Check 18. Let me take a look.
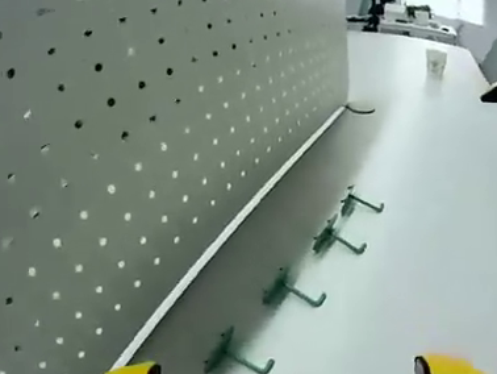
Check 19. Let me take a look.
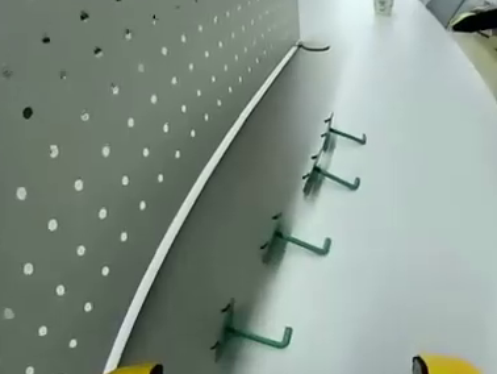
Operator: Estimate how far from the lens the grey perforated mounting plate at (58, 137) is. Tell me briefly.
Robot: About 11.5 centimetres from the camera.
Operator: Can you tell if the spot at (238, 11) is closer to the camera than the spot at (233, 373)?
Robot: No.
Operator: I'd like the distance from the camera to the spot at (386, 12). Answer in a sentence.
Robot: Its depth is about 65.5 centimetres.
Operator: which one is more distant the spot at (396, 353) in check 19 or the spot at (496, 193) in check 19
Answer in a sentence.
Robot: The spot at (496, 193) in check 19 is further.
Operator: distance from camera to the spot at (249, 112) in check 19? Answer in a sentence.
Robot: It's about 32.6 centimetres away.
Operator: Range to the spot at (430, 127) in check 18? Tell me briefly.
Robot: 41.5 centimetres.
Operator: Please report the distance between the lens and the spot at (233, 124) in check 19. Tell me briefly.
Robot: About 29.8 centimetres.
